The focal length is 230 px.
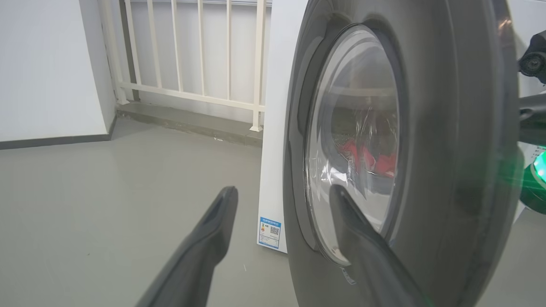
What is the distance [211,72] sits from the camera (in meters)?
1.747

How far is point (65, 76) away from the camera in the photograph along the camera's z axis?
1388 mm

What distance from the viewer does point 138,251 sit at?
73.4 cm

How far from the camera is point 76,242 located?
751 millimetres

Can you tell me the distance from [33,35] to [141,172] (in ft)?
3.165

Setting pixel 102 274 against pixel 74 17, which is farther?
pixel 74 17

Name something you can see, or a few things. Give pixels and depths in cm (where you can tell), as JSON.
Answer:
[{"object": "door", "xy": [453, 145]}, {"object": "white railing", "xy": [201, 51], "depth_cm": 167.7}]

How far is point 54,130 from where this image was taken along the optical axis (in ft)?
4.799

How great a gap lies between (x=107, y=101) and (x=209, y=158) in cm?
97.7

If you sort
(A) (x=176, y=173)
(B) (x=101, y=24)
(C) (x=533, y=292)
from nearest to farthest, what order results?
(C) (x=533, y=292) < (A) (x=176, y=173) < (B) (x=101, y=24)

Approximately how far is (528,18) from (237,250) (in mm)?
870

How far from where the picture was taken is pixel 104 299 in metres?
0.573

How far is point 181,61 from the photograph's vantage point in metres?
1.809

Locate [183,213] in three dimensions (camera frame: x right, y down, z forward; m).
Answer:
(-0.362, 0.246, 0.922)

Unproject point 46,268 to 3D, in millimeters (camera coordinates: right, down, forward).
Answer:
(-672, 338, 646)

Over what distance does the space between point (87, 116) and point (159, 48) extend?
2.377 ft

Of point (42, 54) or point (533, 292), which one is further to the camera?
point (42, 54)

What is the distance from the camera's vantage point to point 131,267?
67.5 centimetres
